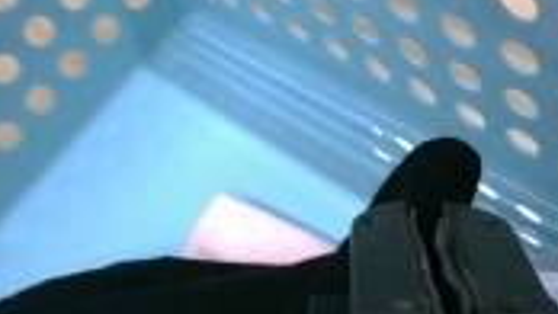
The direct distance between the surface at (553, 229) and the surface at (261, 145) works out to 89 mm.
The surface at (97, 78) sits 235 mm from the camera.
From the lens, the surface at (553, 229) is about 168 mm away.
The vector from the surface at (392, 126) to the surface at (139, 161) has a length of 82 mm.
